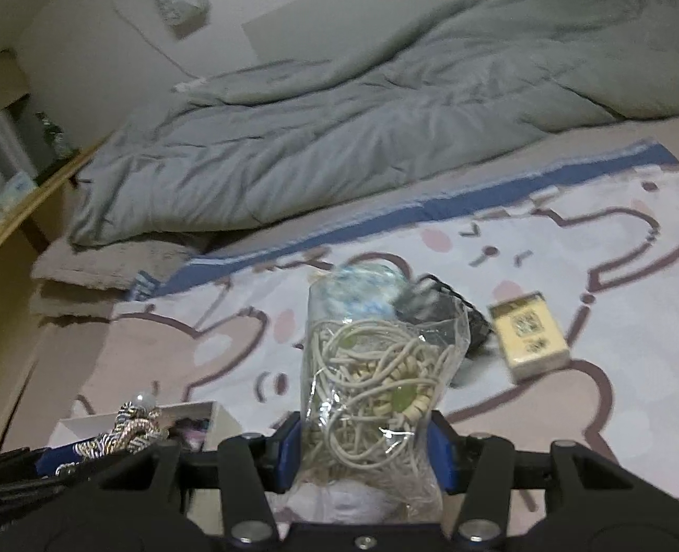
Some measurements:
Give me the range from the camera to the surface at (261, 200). Estimated at 685 mm.
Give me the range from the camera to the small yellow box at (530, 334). Estimated at 288 mm.
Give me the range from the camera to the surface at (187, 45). Estimated at 996 mm.
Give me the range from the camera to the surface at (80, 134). Estimated at 1131 mm.
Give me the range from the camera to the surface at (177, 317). Estimated at 561 mm.
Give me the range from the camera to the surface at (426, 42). Estimated at 800 mm.
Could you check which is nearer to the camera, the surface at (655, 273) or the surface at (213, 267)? The surface at (655, 273) is the nearer one.
